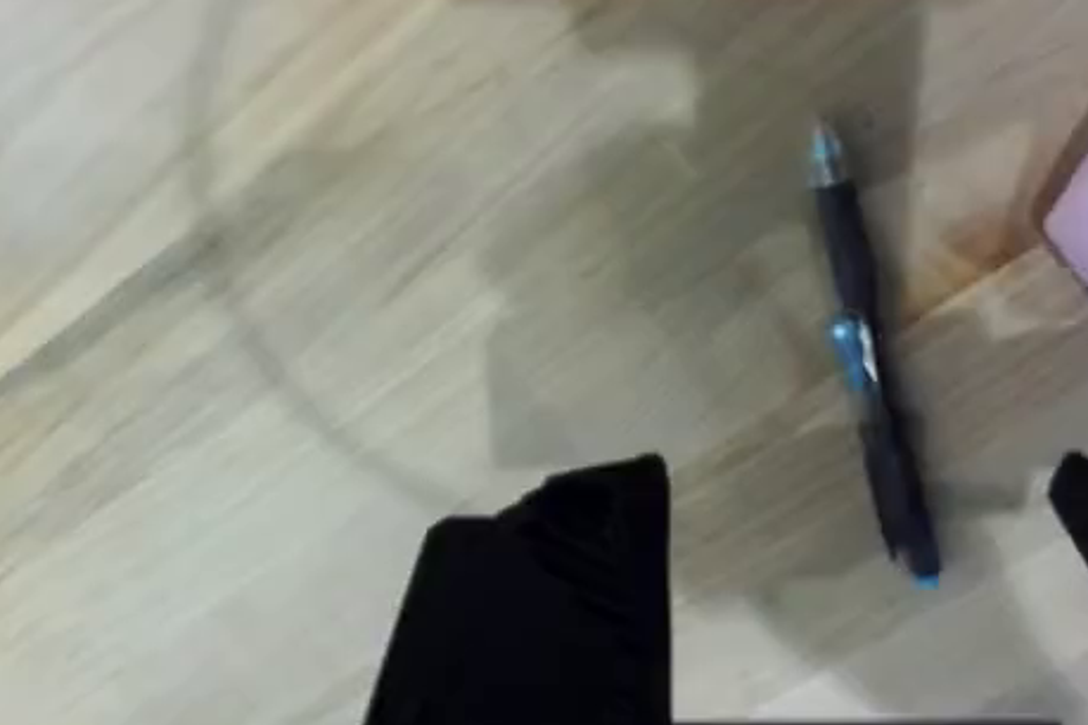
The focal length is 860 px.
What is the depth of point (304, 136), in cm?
23.1
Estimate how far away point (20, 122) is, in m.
0.228
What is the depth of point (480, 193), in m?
0.237
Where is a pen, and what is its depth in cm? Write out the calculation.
Location: (897, 489)
Endpoints: (817, 129), (912, 572)
Span in the image = sqrt((912 - 817)^2 + (572 - 129)^2) = 453 px
Physical span: about 13.8 cm
Depth = focal length * physical span / span in the image = 860 * 13.8 / 453 = 26.2 cm
